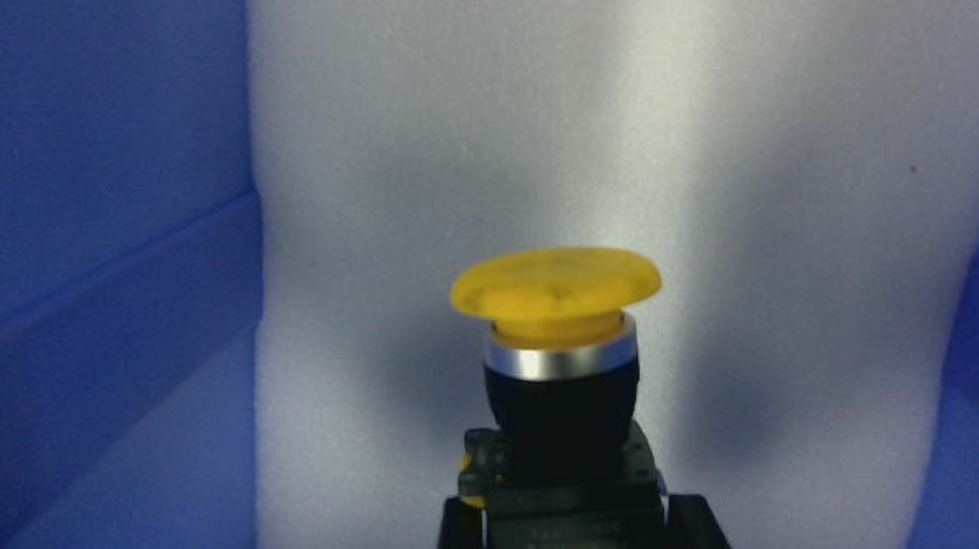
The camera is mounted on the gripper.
How far is the yellow-capped button displaced sideways from the gripper fingers? Measure in cm. Number only. Positive means left.

+0.5

How far should the fingers shift up or down, in the wrist frame, to be in line with the yellow-capped button? Measure in cm. Number only. Positive means down.

-5.3

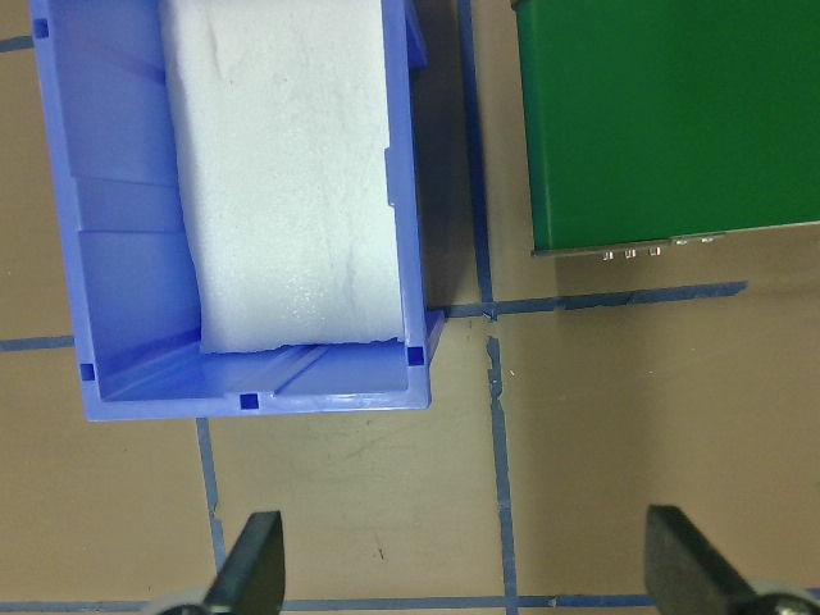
How far is the bin at (144, 368) displaced sideways from the gripper fingers? Measure in cm. Number only. Positive means left.

+18.7

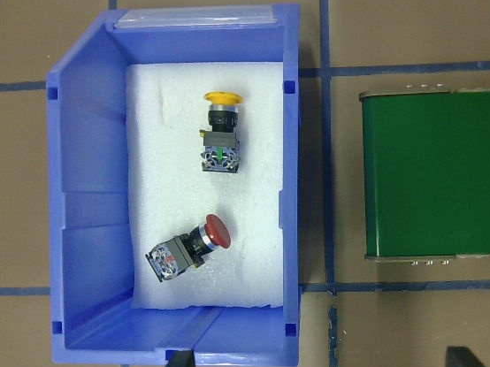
How far is the red-capped button displaced sideways from the gripper fingers? Measure in cm. Number only. Use signs: + is left.

+8.1

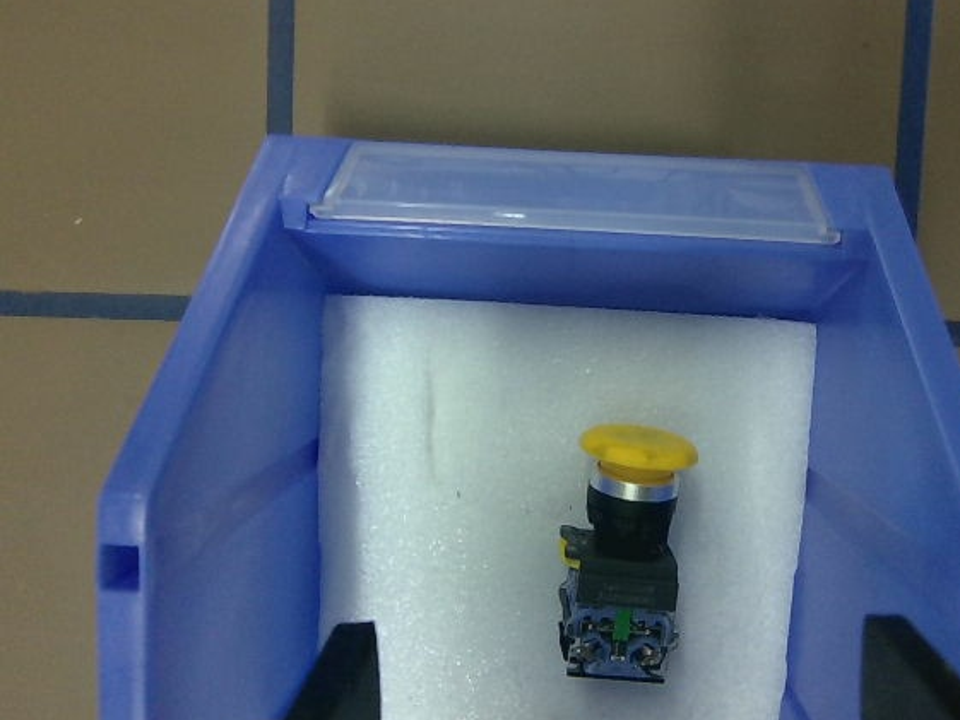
How far is the bin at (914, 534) displaced sideways from the gripper fingers? Measure in cm. Number only. Count left as positive.

-7.8

